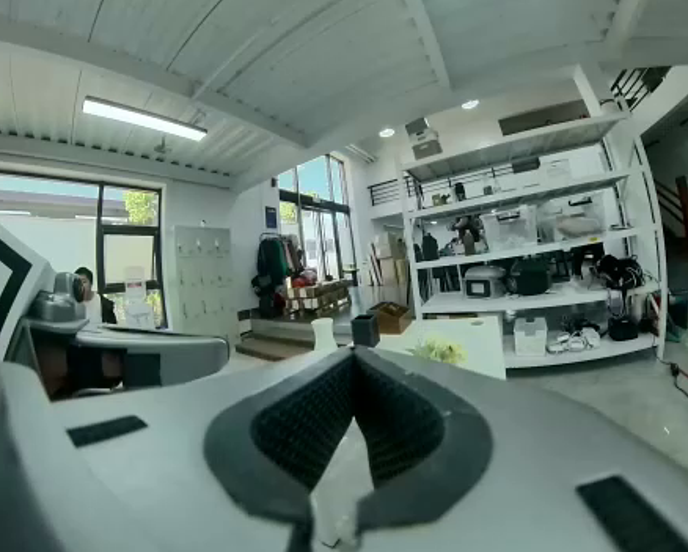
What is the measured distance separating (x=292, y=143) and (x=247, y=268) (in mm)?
2387

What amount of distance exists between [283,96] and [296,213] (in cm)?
349.4

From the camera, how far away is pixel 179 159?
2839mm

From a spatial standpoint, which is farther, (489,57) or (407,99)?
(407,99)

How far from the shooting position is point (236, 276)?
393.7 centimetres

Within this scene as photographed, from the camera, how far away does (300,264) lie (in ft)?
15.011

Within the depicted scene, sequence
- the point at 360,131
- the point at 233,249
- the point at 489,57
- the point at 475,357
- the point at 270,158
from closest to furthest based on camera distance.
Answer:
the point at 475,357, the point at 489,57, the point at 360,131, the point at 270,158, the point at 233,249

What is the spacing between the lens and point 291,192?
5286 millimetres

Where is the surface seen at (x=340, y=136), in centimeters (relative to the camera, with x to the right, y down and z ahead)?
(-6.0, -170.3, 257.5)

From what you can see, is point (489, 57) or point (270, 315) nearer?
point (489, 57)

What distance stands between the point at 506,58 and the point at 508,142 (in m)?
1.161

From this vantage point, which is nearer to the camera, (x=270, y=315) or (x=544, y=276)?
(x=544, y=276)

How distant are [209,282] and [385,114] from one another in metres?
3.207

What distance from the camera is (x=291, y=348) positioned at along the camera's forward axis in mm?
2950

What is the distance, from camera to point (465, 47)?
1.351 metres

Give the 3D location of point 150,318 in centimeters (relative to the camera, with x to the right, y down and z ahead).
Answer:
(-239.8, 60.9, 252.9)

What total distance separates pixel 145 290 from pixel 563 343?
4.225 m

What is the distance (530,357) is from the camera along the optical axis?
4.851ft

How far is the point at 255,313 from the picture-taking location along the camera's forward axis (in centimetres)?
413.9

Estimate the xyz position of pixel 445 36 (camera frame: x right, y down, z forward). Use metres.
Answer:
(0.841, -1.938, 1.251)

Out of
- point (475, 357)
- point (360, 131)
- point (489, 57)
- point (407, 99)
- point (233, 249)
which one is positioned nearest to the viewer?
point (475, 357)

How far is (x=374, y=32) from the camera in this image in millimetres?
1242

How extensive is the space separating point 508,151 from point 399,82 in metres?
1.302
